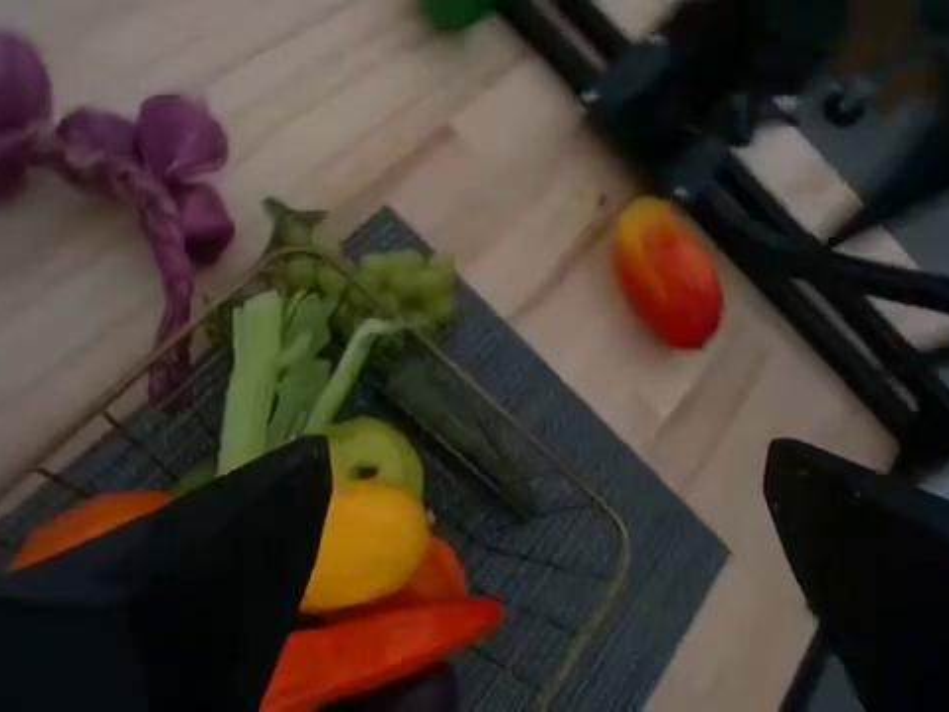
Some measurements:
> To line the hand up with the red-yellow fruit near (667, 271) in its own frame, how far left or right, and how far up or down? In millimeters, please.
109 mm right, then 42 mm down
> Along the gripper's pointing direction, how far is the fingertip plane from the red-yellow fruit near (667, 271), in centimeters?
approximately 36.4 cm
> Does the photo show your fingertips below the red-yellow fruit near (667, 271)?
yes
